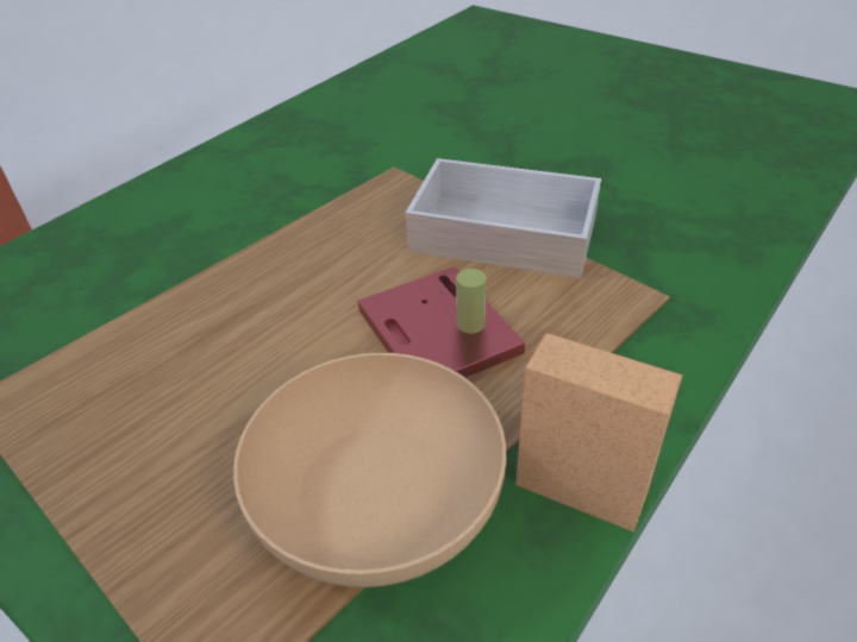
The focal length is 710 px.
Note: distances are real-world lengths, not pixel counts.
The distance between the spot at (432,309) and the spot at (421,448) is 122 millimetres.
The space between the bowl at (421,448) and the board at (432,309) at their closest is 15 millimetres.
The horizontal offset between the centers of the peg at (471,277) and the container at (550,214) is 129 millimetres.
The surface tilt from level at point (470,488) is 34°.
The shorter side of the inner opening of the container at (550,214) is 80 millimetres.
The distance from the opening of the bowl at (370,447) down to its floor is 38 millimetres.
